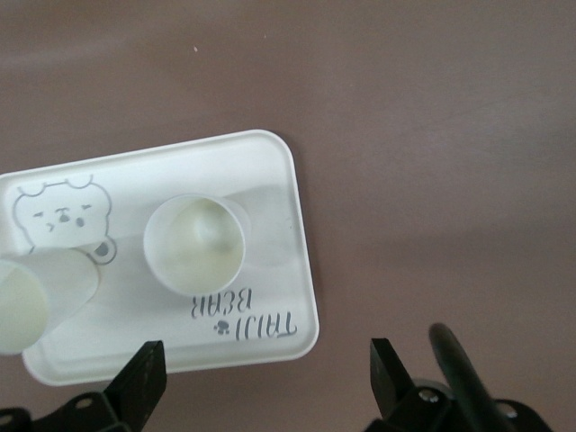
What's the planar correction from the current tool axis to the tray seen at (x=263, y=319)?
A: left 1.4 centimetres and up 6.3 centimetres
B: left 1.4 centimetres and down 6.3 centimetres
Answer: B
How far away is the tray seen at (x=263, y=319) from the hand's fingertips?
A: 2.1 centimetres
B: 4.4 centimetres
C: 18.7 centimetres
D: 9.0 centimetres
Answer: C
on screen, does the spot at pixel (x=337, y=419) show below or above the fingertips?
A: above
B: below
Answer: B
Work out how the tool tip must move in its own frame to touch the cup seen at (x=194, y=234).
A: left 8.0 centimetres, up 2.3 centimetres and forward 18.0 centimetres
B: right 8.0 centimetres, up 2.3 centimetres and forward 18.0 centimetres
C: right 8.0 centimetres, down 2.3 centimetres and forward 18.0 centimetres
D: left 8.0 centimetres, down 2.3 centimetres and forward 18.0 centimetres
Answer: A
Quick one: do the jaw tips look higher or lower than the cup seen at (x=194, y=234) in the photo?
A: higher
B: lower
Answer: B
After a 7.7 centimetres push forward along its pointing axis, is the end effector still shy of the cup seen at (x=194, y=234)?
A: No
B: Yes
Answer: B
